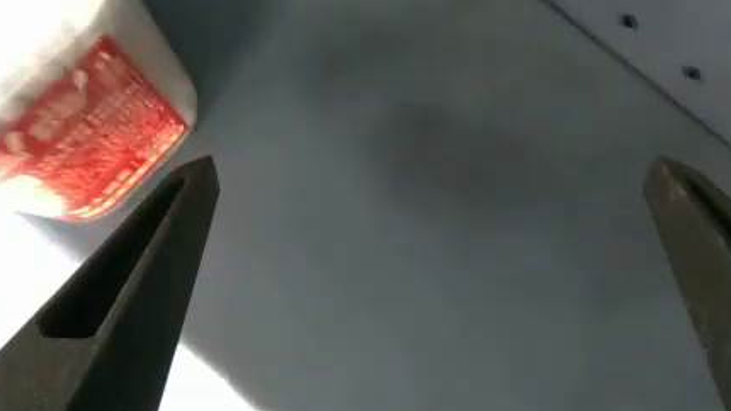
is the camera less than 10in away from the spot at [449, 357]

yes

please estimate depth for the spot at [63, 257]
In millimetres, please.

Depth: 162mm.

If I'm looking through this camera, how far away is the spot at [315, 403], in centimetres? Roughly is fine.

I'd say 16cm.

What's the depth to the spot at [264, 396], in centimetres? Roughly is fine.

Looks like 16cm.

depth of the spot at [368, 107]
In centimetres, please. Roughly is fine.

I'd say 18cm.

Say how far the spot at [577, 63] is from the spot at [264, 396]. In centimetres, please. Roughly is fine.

Around 14cm.

